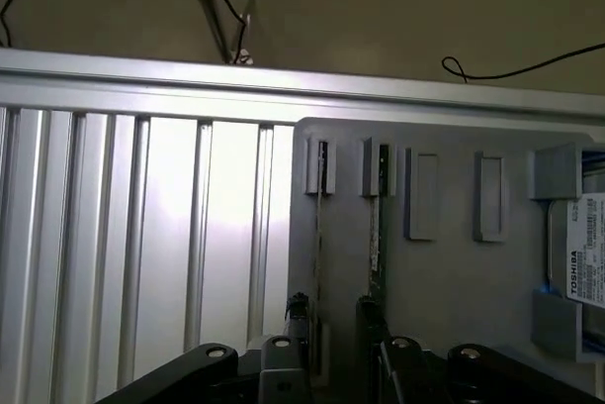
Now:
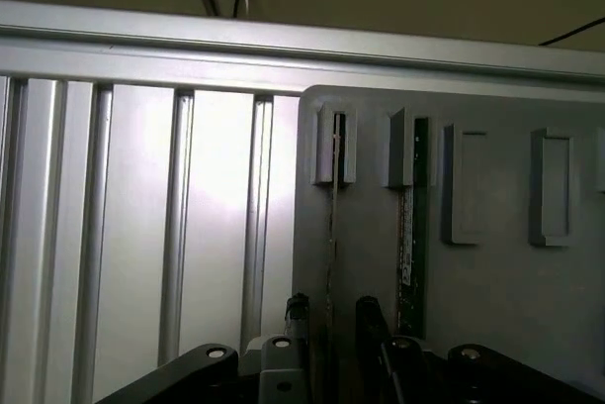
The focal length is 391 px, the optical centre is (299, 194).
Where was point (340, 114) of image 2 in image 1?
[323, 142]
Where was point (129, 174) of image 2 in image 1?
[163, 187]
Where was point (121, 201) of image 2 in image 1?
[156, 208]
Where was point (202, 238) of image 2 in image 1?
[218, 239]
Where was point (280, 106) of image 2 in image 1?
[278, 133]
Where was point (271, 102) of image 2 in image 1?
[272, 130]
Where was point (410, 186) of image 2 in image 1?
[377, 196]
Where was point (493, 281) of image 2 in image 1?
[444, 269]
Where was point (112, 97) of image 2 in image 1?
[149, 127]
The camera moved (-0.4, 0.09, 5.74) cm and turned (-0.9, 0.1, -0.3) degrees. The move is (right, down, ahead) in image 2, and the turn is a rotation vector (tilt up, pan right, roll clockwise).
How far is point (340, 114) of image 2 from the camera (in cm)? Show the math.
Same point in image 1: (323, 142)
Lens distortion: small
Without the rotation = (323, 142) rotated by (0.9, -0.1, 0.3) degrees = (323, 136)
Parallax in y = 136 - 114 = 22 px
Pixels from centre = 136 - 194 = -58 px
Depth = (focal length · move down - pixels from centre · move ahead) / parallax = (391 · 0.09 - (-58) · 5.74) / 22 = (35.19 - (-332.92)) / 22 = 368.11 / 22 = 16.7 cm
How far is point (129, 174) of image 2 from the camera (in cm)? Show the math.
Same point in image 1: (163, 187)
Lens distortion: small
Without the rotation = (163, 187) rotated by (0.9, -0.1, 0.3) degrees = (162, 180)
Parallax in x = 162 - 129 = 33 px
Pixels from centre = 162 - 299 = -137 px
Depth = (focal length · move right - pixels from centre · move ahead) / parallax = (391 · (-0.4) - (-137) · 5.74) / 33 = (-156.4 - (-786.38)) / 33 = 629.98 / 33 = 19.1 cm
